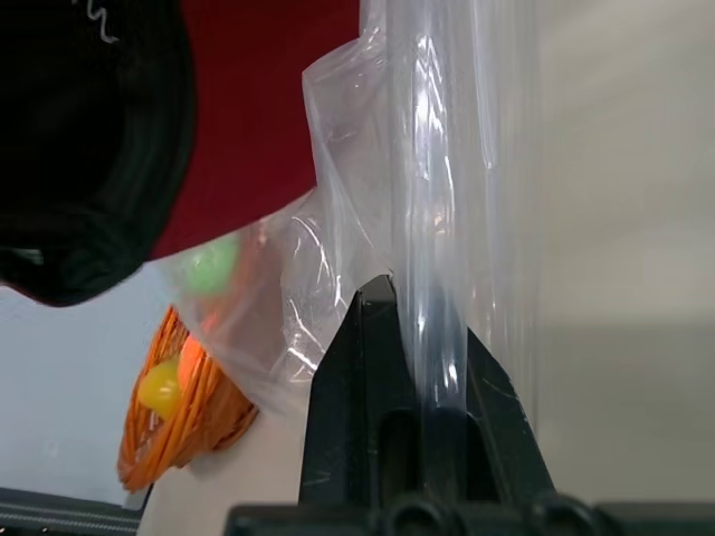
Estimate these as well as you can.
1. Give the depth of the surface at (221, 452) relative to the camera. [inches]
Approximately 13.8 in.
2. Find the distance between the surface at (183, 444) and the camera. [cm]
Roughly 35.2 cm.
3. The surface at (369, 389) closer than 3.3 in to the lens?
yep
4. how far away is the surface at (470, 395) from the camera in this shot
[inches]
The surface at (470, 395) sits about 2.5 in away.
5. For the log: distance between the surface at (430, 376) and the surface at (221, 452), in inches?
I get 13.2 in.
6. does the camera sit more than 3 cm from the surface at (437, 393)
yep
